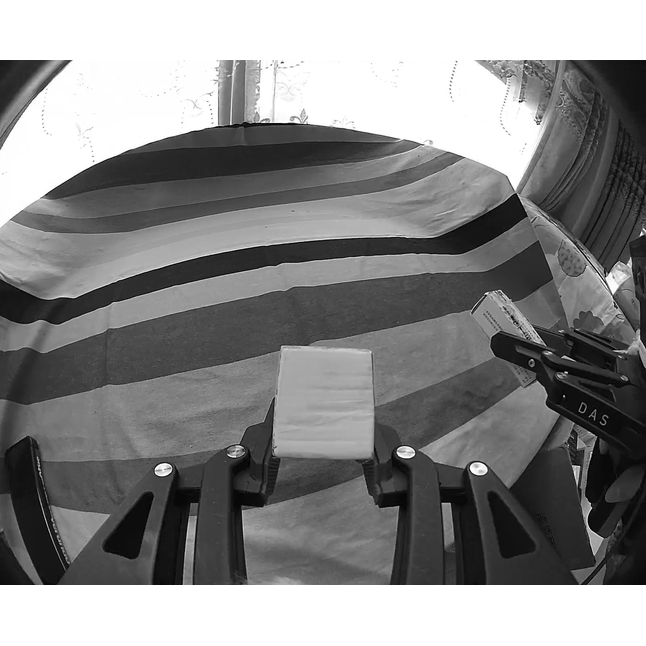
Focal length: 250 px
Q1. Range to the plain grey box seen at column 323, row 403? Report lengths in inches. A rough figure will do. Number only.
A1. 3

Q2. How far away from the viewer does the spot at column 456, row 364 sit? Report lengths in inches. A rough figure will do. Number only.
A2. 8

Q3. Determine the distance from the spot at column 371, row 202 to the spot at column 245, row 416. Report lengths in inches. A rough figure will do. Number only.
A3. 15

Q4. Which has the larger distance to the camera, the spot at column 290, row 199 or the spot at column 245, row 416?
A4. spot at column 290, row 199

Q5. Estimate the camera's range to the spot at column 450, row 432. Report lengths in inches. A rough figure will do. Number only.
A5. 6

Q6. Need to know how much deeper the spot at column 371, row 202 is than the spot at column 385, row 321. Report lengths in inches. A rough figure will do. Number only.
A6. 6

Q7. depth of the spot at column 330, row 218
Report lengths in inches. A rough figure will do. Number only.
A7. 14

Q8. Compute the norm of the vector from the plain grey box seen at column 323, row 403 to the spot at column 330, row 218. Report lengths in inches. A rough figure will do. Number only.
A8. 13

